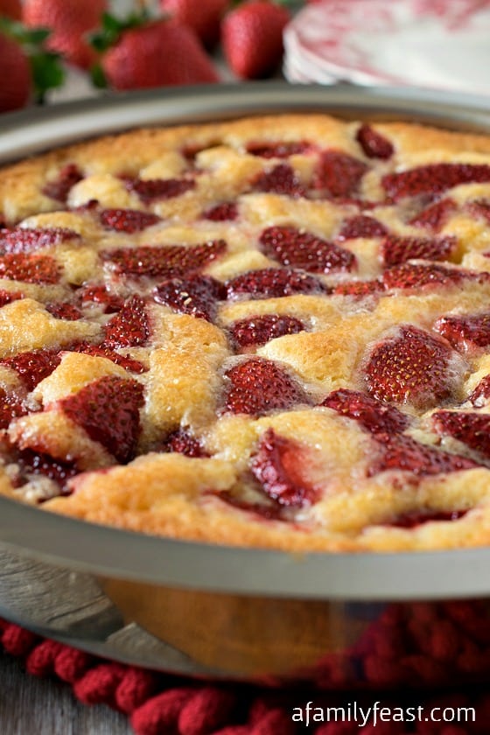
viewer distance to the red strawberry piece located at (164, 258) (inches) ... 18.3
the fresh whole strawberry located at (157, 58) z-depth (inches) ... 24.2
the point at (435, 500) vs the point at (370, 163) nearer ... point at (435, 500)
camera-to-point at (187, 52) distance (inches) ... 24.7
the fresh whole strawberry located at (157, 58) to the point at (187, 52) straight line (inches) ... 0.6
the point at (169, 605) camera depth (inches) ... 13.8
